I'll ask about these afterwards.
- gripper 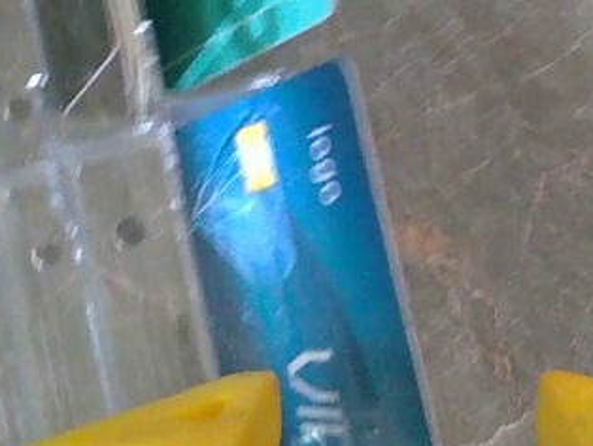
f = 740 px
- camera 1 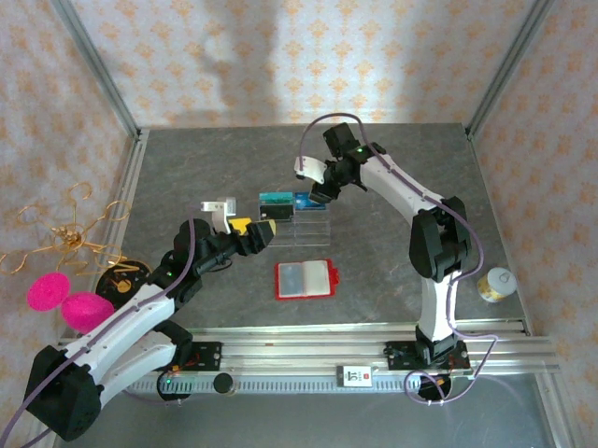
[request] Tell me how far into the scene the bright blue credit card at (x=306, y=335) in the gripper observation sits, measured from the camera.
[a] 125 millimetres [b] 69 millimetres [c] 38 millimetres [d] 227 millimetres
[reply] [a]
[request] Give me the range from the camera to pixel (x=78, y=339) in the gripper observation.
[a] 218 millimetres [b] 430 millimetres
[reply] [a]
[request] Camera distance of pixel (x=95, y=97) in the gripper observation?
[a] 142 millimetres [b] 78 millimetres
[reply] [a]
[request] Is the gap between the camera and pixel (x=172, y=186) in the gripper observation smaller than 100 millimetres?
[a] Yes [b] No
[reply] [b]
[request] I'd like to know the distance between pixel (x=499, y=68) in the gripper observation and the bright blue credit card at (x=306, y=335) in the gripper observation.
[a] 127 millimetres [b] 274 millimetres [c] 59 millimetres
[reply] [a]
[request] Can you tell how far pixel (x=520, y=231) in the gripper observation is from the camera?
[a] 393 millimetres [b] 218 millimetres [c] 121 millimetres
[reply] [b]
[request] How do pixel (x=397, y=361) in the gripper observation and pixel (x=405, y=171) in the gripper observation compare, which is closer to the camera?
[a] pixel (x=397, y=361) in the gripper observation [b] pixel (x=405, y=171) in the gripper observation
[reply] [a]
